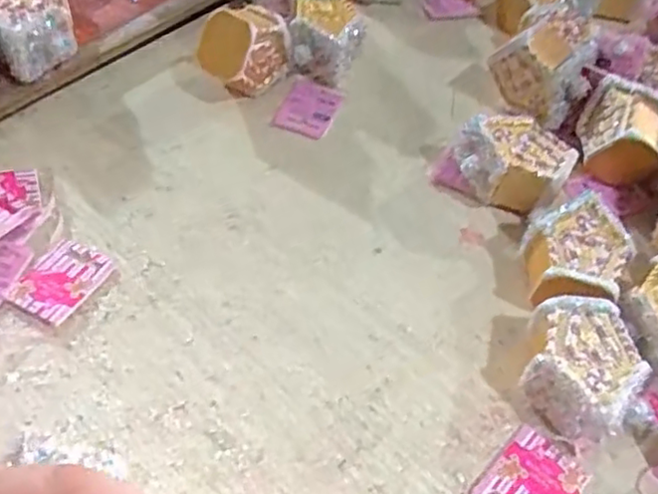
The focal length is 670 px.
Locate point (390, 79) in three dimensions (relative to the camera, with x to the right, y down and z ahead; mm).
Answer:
(57, -154, 615)

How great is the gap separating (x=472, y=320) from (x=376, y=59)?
0.977ft

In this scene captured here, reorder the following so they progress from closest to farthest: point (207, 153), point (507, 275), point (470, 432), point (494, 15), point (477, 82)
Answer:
point (470, 432) < point (507, 275) < point (207, 153) < point (477, 82) < point (494, 15)

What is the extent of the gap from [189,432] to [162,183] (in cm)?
20.2

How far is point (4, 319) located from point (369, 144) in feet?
0.988

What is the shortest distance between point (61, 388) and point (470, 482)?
0.806ft

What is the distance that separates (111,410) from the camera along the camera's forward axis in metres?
0.391

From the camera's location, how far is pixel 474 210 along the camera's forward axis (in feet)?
1.680

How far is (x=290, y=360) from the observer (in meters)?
0.421

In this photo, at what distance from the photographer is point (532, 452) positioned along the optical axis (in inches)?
15.43

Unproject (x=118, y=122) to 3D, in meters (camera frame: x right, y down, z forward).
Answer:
(-0.172, -0.102, 0.548)

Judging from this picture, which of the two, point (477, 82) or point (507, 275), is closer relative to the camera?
point (507, 275)

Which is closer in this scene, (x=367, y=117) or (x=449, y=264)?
(x=449, y=264)

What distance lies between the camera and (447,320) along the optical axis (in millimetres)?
449

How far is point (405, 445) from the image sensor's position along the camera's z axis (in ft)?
1.291

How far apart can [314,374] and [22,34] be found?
33.9 centimetres

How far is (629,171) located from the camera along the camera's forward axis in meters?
0.543

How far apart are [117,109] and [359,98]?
0.679ft

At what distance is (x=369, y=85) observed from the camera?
0.608 meters

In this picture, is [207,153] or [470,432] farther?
[207,153]

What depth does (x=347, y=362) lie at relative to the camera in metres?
0.425

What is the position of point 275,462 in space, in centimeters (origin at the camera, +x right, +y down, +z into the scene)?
(-3.1, 12.3, 38.0)

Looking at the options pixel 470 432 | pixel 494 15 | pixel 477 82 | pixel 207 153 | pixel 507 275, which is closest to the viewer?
pixel 470 432
